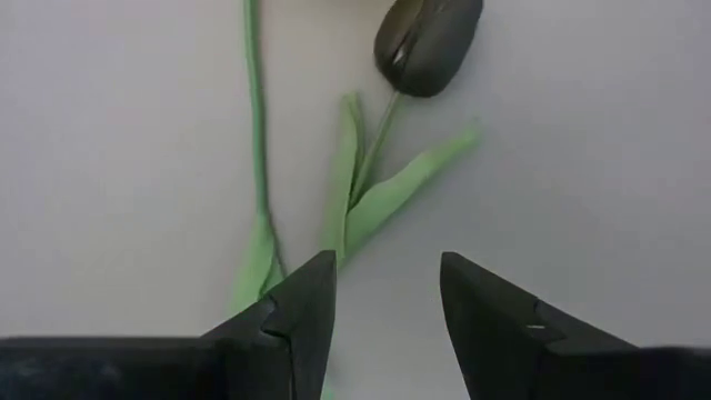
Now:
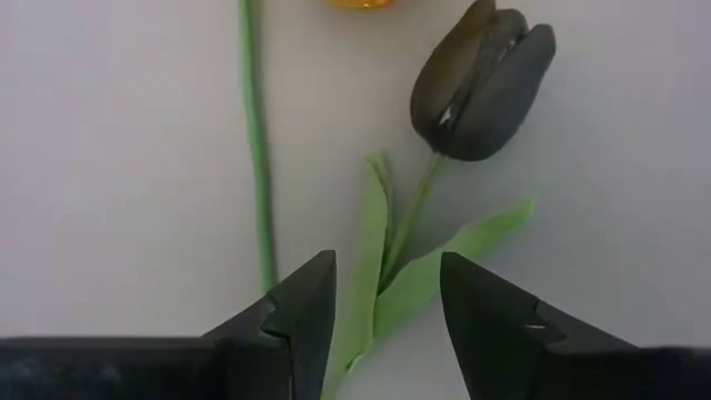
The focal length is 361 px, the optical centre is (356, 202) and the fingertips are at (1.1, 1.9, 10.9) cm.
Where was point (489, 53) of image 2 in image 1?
[431, 4]
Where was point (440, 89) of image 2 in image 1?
[394, 34]
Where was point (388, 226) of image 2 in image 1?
[357, 155]
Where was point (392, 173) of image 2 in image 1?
[363, 114]
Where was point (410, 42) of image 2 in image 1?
out of view
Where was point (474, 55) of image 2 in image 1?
[421, 5]
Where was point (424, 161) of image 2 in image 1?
[387, 100]
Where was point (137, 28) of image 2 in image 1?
out of view
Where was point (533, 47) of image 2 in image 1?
out of view
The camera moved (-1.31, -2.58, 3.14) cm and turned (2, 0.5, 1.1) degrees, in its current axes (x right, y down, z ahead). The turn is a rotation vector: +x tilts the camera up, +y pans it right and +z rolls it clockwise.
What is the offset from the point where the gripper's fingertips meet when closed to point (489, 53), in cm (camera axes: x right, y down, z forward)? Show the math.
Same point in image 1: (431, 4)
Lens distortion: small
Without the rotation = (431, 4) rotated by (-2, -0.5, -1.1) degrees = (423, 19)
Disparity in x = 423 - 489 = -66 px
Pixels from centre = 423 - 356 = 67 px
Depth = (focal length · move right - pixels from centre · move ahead) / disparity = (361 · (-1.31) - 67 · 3.14) / (-66) = (-472.91 - 210.38) / (-66) = -683.29 / (-66) = 10.4 cm
Right of the camera = (x - centre x) · depth / focal length = (489 - 356) · 10.4 / 361 = 3.8 cm
Down from the camera = (y - centre y) · depth / focal length = (53 - 202) · 10.4 / 361 = -4.3 cm
From the fingertips = (right, down, depth) - fingertips = (3.8, -4.3, 10.4) - (1.1, 1.9, 10.9) = (2.7, -6.2, -0.5) cm
Is that point where the fingertips would close? no
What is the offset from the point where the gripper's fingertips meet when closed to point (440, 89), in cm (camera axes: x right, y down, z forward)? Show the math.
Same point in image 1: (394, 34)
Lens distortion: small
Without the rotation = (394, 34) rotated by (-2, -0.5, -1.1) degrees = (387, 49)
Disparity in x = 387 - 440 = -53 px
Pixels from centre = 387 - 356 = 31 px
Depth = (focal length · move right - pixels from centre · move ahead) / disparity = (361 · (-1.31) - 31 · 3.14) / (-53) = (-472.91 - 97.34) / (-53) = -570.25 / (-53) = 10.8 cm
Right of the camera = (x - centre x) · depth / focal length = (440 - 356) · 10.8 / 361 = 2.5 cm
Down from the camera = (y - centre y) · depth / focal length = (89 - 202) · 10.8 / 361 = -3.4 cm
From the fingertips = (right, down, depth) - fingertips = (2.5, -3.4, 10.8) - (1.1, 1.9, 10.9) = (1.4, -5.3, -0.1) cm
Is that point where the fingertips would close? no
